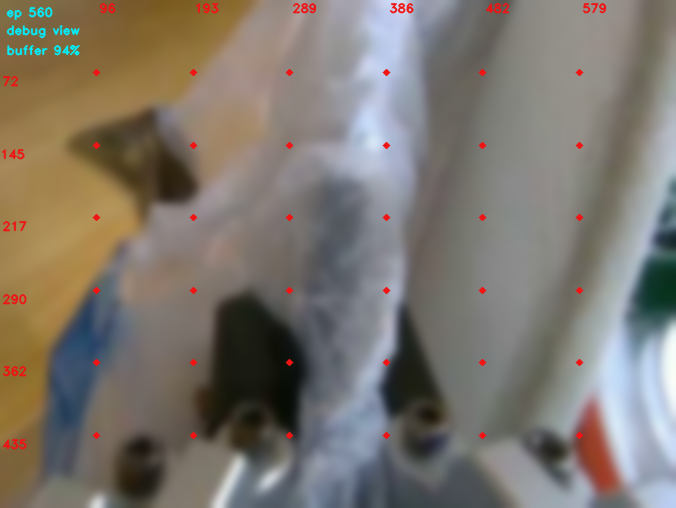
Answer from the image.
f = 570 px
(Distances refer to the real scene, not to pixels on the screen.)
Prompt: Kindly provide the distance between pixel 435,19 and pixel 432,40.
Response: about 0.4 centimeters

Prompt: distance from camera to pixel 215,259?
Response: about 14.8 centimeters

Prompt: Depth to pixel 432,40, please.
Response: about 15.9 centimeters

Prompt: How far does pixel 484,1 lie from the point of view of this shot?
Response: about 16.2 centimeters

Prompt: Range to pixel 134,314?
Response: about 15.0 centimeters

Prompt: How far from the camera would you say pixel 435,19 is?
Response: about 15.7 centimeters

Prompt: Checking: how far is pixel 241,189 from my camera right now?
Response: about 15.5 centimeters

